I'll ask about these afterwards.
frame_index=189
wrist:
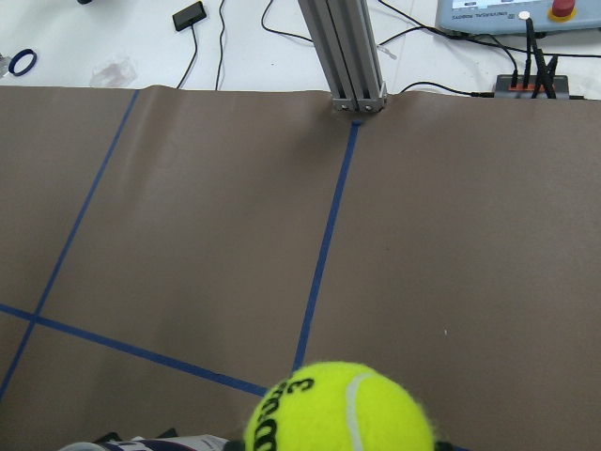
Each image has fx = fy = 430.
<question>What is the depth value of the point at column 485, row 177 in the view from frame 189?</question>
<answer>The point at column 485, row 177 in the view from frame 189 sits 19.5 in from the camera.</answer>
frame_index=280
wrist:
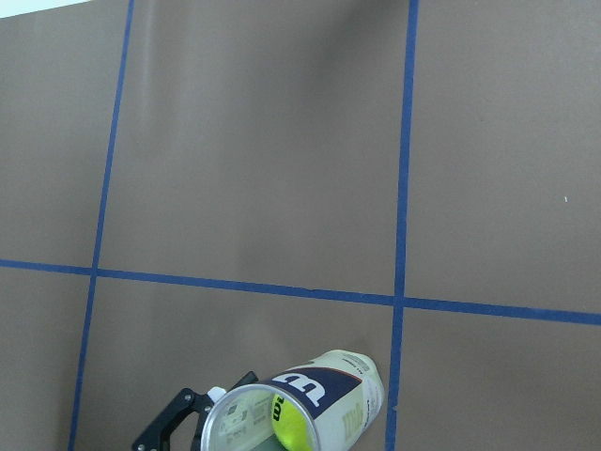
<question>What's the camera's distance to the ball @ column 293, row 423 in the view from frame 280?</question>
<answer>From the lens, the ball @ column 293, row 423 in the view from frame 280 is about 12.9 in away.</answer>
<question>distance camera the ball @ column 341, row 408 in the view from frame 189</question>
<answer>In camera coordinates, the ball @ column 341, row 408 in the view from frame 189 has a depth of 5.3 in.</answer>
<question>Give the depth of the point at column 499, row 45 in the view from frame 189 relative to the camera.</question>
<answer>The distance between the lens and the point at column 499, row 45 in the view from frame 189 is 26.5 in.</answer>
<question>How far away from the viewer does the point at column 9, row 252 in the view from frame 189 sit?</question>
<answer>Looking through the camera, the point at column 9, row 252 in the view from frame 189 is about 26.9 in away.</answer>
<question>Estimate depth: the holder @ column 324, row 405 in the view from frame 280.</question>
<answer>The holder @ column 324, row 405 in the view from frame 280 sits 11.5 in from the camera.</answer>
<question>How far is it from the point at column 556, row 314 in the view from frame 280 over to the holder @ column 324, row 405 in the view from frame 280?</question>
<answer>The vector from the point at column 556, row 314 in the view from frame 280 to the holder @ column 324, row 405 in the view from frame 280 has a length of 9.4 in.</answer>
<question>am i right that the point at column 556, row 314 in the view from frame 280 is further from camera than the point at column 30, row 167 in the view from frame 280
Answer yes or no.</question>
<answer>no</answer>
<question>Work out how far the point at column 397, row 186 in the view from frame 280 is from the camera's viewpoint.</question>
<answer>The distance from the camera to the point at column 397, row 186 in the view from frame 280 is 17.9 in.</answer>
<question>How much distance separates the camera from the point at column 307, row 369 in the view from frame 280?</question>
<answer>The point at column 307, row 369 in the view from frame 280 lies at roughly 13.1 in from the camera.</answer>
